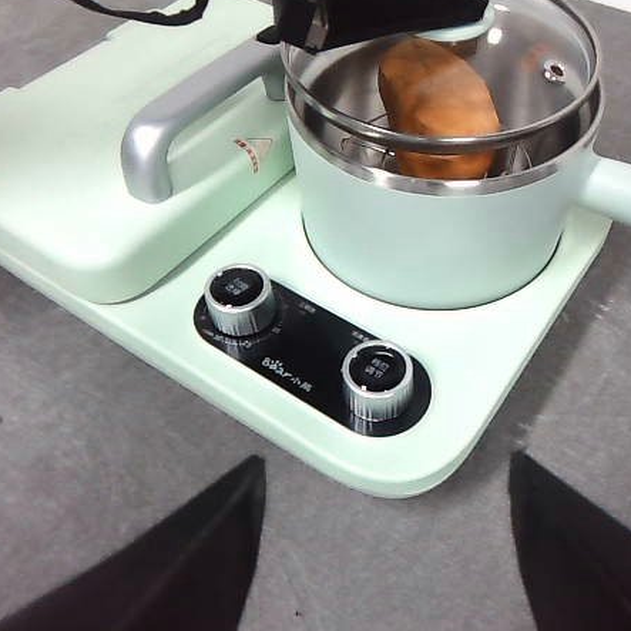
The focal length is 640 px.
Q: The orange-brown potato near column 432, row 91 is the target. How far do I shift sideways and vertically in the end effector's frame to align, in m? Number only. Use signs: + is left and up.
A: [-0.023, 0.063]
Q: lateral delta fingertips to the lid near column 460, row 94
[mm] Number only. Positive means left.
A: -37
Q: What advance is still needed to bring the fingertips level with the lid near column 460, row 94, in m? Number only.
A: 0.236
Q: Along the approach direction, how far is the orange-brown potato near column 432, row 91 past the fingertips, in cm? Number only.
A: 23.7
